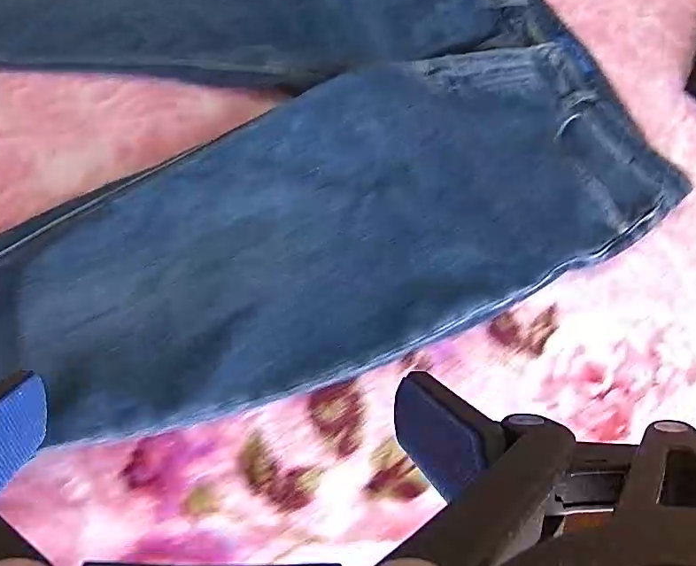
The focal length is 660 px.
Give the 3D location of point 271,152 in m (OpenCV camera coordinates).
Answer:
(-0.058, -0.101, 0.506)

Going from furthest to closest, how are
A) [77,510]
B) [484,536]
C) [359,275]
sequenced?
1. [359,275]
2. [77,510]
3. [484,536]

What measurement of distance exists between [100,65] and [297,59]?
0.175m

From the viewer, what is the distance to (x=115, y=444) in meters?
0.404

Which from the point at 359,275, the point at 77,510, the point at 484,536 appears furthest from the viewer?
the point at 359,275

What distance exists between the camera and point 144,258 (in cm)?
46.0

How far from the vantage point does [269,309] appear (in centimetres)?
46.9

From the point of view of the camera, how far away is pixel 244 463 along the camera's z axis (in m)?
0.418

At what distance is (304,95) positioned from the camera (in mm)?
528

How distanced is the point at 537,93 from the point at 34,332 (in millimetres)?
493

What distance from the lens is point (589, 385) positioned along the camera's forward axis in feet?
1.627

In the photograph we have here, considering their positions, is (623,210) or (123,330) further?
(623,210)

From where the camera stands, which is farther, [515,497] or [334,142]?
[334,142]

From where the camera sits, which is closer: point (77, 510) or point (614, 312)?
point (77, 510)

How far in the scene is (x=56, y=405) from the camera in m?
0.404

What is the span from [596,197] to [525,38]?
0.199 meters

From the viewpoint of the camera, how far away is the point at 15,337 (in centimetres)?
41.3

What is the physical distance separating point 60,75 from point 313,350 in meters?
0.316

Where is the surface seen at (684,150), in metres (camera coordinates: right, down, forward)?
(0.370, -0.134, 0.643)

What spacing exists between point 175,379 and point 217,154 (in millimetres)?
178

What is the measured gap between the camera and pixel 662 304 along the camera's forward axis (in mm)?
544

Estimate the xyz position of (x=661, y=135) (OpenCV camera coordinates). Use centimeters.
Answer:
(34.2, -14.9, 64.4)

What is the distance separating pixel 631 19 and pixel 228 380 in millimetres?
661
